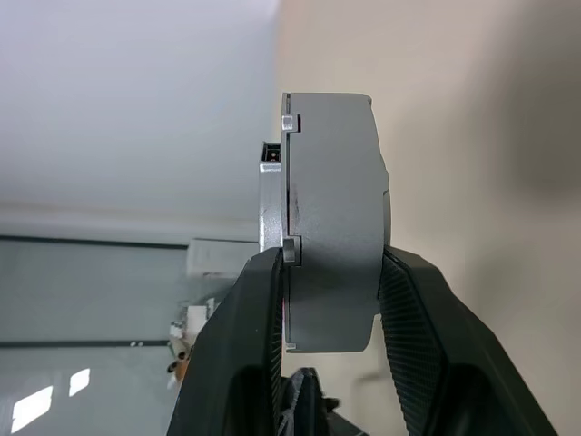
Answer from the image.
- please estimate depth for the spot at (x=268, y=163)
- 0.110 m
- What depth does the camera see the motor housing at (x=331, y=218) at?
- 0.090 m
- So how far is the spot at (x=284, y=260) from the motor housing at (x=331, y=218)?
- 0.016 m
- Which of the spot at (x=441, y=369) and the spot at (x=371, y=136) is at the greater distance from the camera?
- the spot at (x=371, y=136)
- How far is the spot at (x=291, y=98) from where the picture was taken?
- 0.108 m
- Straight-line distance, the spot at (x=436, y=293) to the spot at (x=424, y=375)?
- 0.016 m
- depth of the spot at (x=284, y=260)
- 0.088 m
